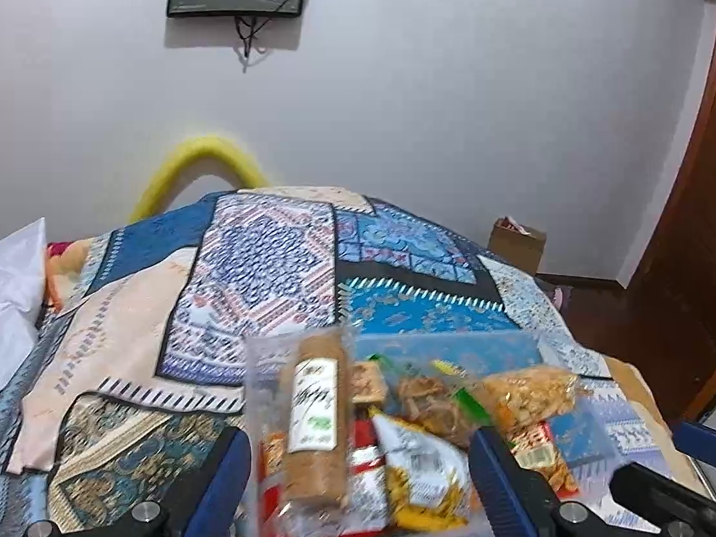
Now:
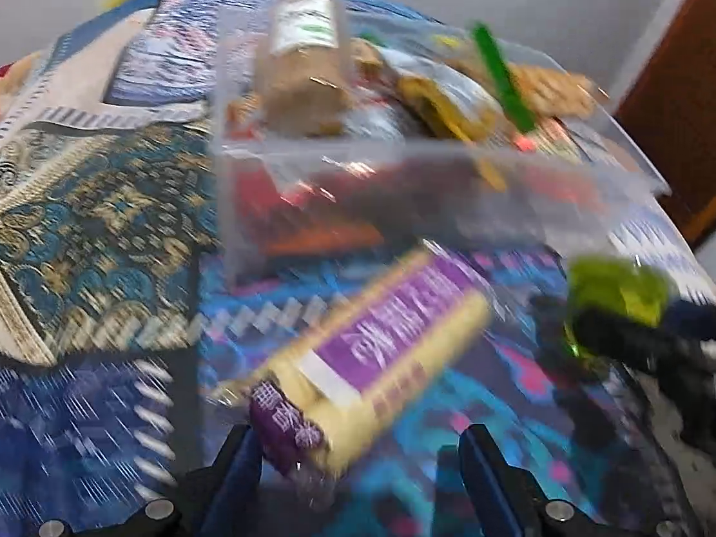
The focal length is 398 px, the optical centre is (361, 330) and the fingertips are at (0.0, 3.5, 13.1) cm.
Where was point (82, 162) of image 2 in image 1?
[142, 439]
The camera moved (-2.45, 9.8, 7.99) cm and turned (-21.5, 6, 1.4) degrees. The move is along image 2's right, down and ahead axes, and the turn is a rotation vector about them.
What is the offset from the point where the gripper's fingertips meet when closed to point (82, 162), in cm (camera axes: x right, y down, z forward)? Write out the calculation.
Same point in image 1: (142, 439)
Lens distortion: too large to triangulate
Estimated depth ≈ 19.4 cm
Right of the camera ≈ -18.2 cm
Down from the camera ≈ -10.9 cm
Offset = (right, down, depth) - fingertips = (-18.2, -10.9, 19.4) - (0.0, 3.5, 13.1) = (-18.2, -14.4, 6.3) cm
Between the fingers? no
